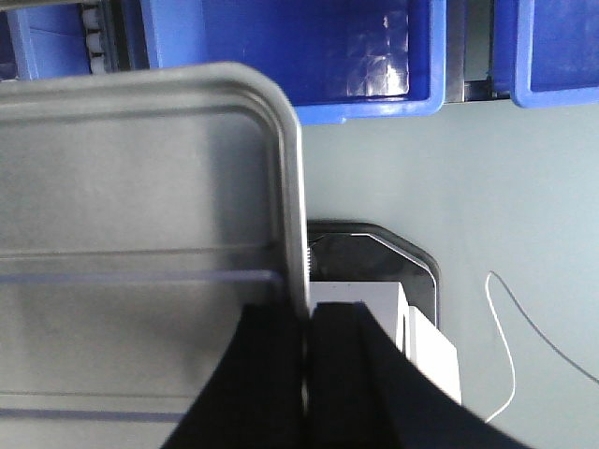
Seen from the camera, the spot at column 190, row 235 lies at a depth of 11.6 centimeters.
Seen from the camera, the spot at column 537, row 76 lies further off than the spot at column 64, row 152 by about 61.4 centimeters.
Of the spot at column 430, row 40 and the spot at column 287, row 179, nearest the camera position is the spot at column 287, row 179.
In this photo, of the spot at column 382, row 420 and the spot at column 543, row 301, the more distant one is the spot at column 543, row 301.
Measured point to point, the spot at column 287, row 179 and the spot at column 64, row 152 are 6.0 centimeters apart.
